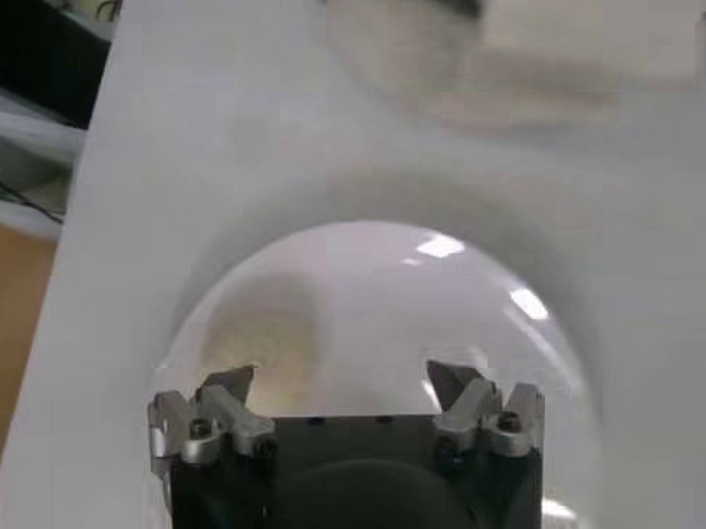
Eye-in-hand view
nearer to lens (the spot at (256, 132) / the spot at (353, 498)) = spot at (353, 498)
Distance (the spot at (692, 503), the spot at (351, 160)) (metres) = 0.365
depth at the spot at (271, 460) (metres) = 0.147
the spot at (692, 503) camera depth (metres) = 0.361
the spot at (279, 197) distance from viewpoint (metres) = 0.368
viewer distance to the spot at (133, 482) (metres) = 0.343
